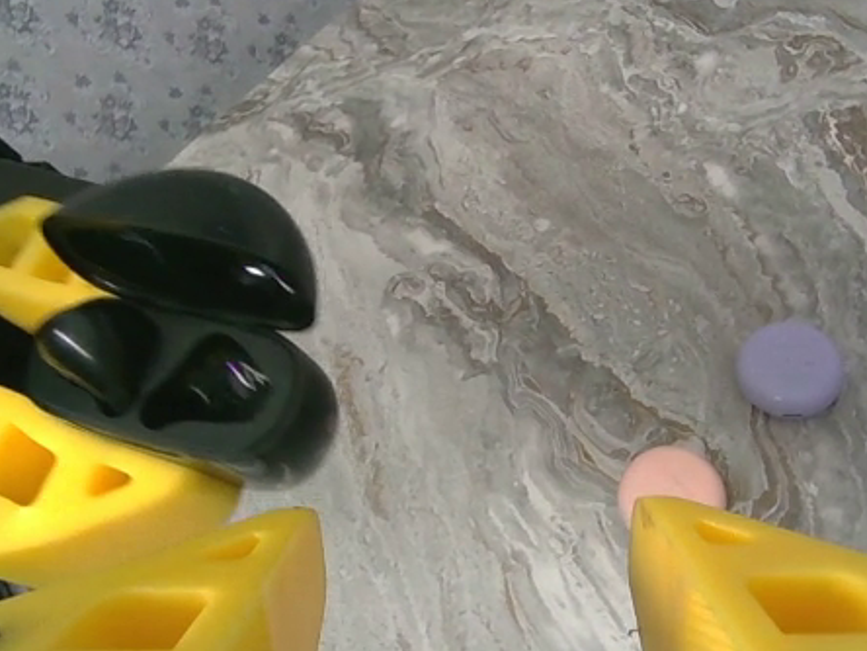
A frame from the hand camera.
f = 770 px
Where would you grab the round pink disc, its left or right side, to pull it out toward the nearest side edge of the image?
Right
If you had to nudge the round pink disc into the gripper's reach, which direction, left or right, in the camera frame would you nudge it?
Left
